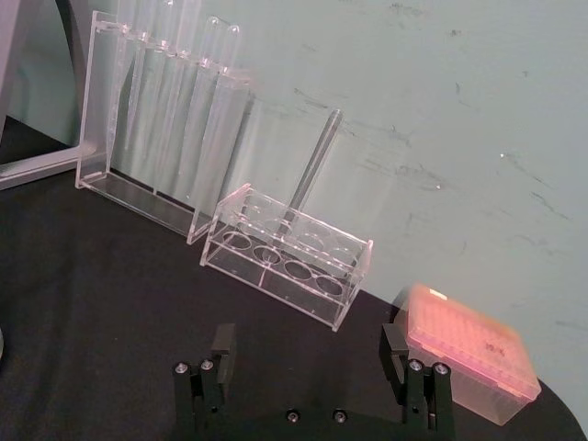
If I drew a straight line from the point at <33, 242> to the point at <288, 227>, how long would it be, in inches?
9.8
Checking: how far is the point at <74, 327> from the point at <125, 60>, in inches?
10.6
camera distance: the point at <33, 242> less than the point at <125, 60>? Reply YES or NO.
YES
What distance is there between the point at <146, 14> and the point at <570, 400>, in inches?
24.0
